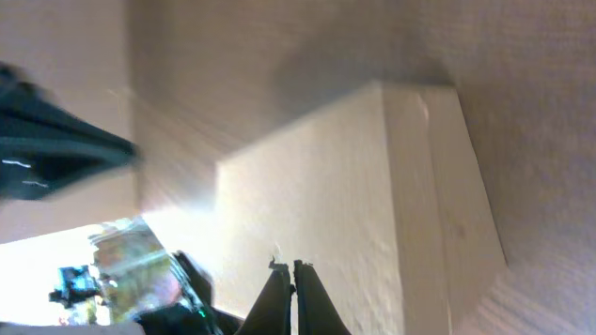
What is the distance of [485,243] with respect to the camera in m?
0.204

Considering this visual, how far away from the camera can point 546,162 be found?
191mm

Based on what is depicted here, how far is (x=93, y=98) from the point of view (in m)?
0.844

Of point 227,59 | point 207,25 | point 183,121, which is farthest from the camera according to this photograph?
point 183,121

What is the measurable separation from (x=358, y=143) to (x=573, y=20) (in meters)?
0.142

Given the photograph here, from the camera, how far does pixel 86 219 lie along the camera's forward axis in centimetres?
96.4

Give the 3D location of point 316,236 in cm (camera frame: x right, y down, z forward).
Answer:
(1.2, 4.4, 19.2)

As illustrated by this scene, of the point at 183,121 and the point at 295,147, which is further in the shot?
the point at 183,121

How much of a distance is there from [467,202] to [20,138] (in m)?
0.278

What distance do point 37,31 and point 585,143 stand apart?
3.372 ft

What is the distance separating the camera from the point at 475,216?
202 millimetres

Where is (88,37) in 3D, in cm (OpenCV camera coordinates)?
(-54.9, -34.3, 78.7)

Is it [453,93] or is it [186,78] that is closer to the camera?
[453,93]

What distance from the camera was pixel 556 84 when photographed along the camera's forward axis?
0.182m

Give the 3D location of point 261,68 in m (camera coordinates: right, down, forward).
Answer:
(-0.047, -0.130, 0.396)

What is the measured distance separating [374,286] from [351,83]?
19.8 cm

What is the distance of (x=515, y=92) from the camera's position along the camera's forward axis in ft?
0.647

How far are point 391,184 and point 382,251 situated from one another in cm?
3.4

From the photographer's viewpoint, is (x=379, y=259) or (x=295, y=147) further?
(x=295, y=147)

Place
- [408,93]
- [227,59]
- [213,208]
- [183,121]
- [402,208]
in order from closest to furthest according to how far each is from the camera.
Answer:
[402,208] → [408,93] → [227,59] → [213,208] → [183,121]

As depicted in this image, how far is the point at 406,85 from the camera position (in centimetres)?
25.2

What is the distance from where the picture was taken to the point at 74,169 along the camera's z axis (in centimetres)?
21.4

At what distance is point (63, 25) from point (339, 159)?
914 millimetres
